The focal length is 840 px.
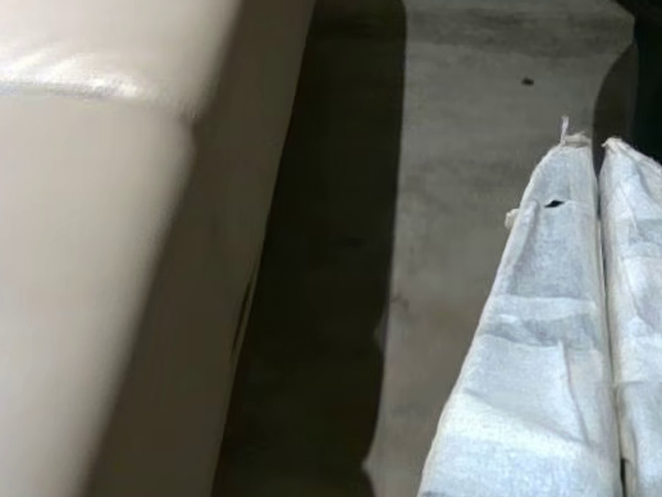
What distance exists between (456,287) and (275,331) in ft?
0.685

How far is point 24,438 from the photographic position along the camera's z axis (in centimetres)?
37.6

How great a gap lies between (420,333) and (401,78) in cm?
47.7

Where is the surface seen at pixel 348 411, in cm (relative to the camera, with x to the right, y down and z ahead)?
(2.3, 16.5, 86.4)

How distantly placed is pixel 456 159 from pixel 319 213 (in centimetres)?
20.6

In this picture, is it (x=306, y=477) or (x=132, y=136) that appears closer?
(x=132, y=136)

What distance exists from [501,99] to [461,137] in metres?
0.112

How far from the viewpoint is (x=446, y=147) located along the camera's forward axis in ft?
3.728

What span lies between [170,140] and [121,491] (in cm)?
20.5

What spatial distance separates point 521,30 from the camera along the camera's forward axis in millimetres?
1333

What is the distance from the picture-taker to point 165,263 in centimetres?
48.2

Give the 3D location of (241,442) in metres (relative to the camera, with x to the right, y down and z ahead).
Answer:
(-0.080, 0.188, 0.850)

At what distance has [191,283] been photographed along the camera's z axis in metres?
0.536

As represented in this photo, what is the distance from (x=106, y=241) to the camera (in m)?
0.456

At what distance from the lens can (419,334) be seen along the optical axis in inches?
36.29

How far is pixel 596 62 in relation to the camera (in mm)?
1266

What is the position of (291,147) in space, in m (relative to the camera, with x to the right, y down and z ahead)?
(-0.046, -0.137, 1.146)

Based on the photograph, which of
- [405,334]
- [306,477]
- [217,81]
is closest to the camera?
[217,81]

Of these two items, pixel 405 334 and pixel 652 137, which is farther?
pixel 405 334

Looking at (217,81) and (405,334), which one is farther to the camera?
(405,334)

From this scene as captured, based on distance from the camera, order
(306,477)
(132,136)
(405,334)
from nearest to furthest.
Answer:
(132,136)
(306,477)
(405,334)

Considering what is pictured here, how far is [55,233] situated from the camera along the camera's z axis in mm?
455

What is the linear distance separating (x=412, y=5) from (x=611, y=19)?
34.3 cm
